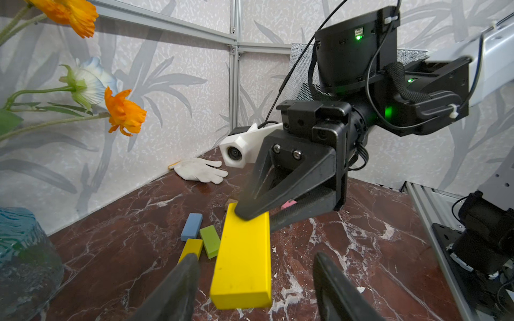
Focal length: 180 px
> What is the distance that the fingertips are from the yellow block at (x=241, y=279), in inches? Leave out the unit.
0.4
